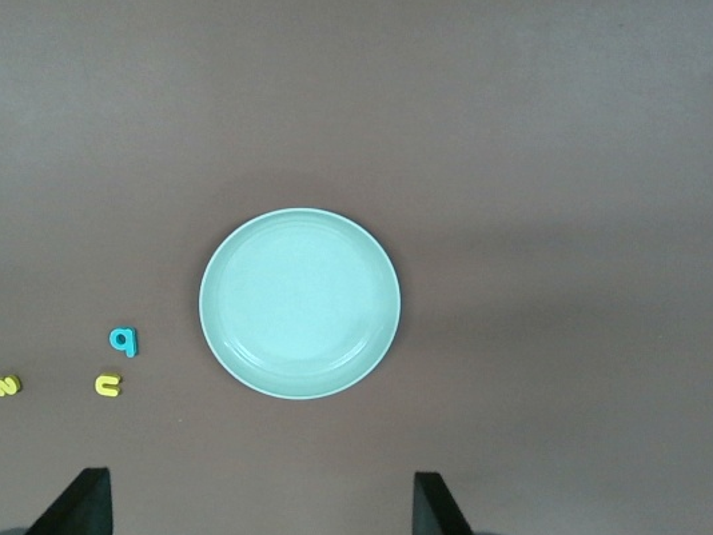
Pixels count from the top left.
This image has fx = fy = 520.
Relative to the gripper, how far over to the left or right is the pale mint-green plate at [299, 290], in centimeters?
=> 1.3 centimeters right
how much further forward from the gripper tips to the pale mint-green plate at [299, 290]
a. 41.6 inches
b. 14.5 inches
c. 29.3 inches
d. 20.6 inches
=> b.
